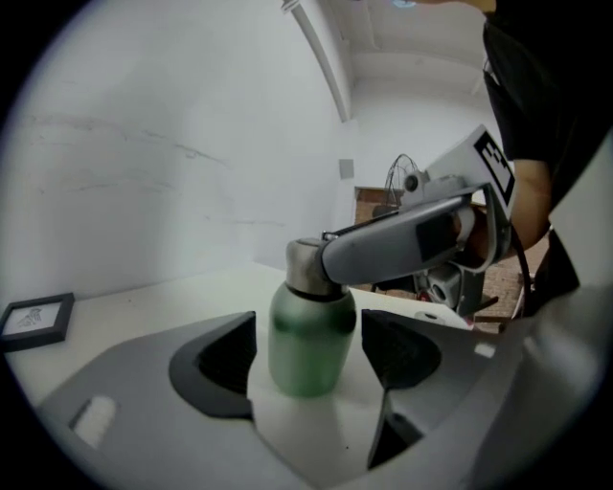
Quick one: depth of the green bottle at 308,335?
About 7.7 cm.
What's the camera depth reading for the point at 322,135?
About 86.3 cm.
What is the depth value of the point at 317,209?
About 97.9 cm.
The point at 404,165 from the green bottle at 308,335, distance?
About 173.5 cm.
Can you measure the point at 317,209 to the point at 414,239?
About 95.2 cm.
